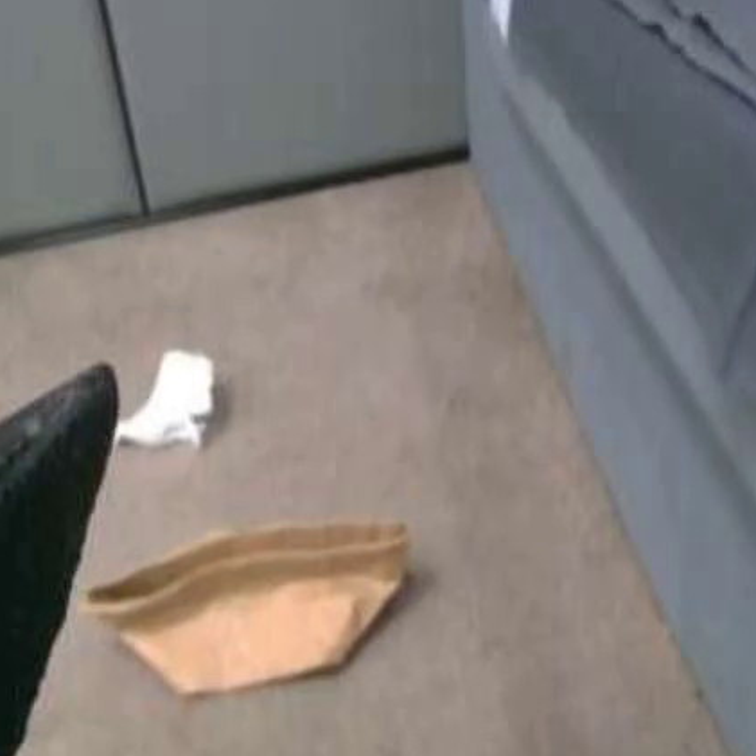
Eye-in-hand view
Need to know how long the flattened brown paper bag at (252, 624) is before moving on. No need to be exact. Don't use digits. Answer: eight inches
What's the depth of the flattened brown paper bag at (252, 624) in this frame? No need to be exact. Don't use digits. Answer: twenty-four inches
